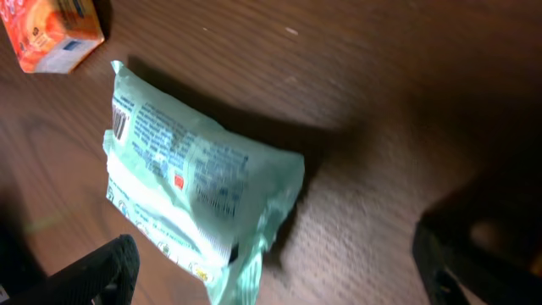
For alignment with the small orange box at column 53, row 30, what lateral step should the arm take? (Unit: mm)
left: 113 millimetres

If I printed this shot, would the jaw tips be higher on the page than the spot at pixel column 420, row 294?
yes

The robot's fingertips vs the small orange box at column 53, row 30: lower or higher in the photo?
lower

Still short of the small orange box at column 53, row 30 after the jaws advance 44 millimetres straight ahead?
yes

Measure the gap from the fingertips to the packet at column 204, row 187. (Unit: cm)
3.4 centimetres

